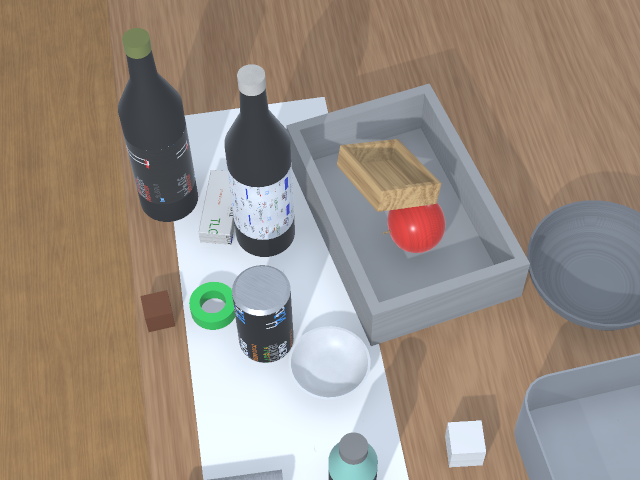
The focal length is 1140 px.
As the crow flies, the bottle @ (156, 135) to the bowl @ (329, 362) is 1 ft.
The bottle @ (156, 135) appears at a camera distance of 4 ft.
The bowl @ (329, 362) has a depth from the camera of 4 ft.
Of the point at (43, 202) and the point at (485, 161), the one in front from the camera's view is the point at (485, 161).
The distance between the lens and the tray @ (388, 175) is 5 ft.
